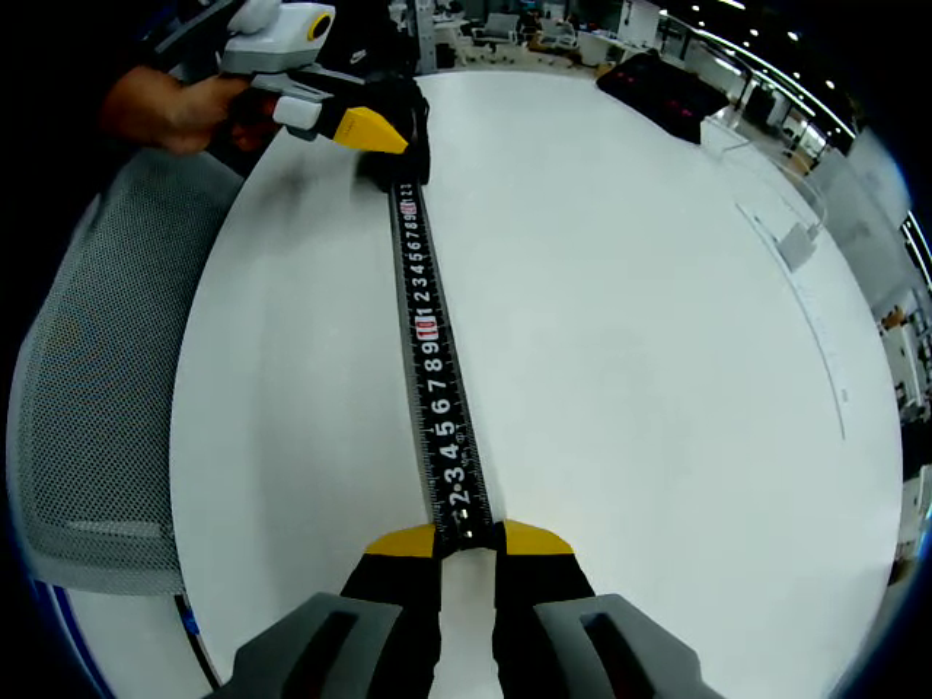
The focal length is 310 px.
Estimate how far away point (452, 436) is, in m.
0.119
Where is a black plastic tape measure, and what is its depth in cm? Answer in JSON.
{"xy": [444, 437], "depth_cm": 11.9}
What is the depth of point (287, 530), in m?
0.122
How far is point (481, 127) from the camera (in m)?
0.244
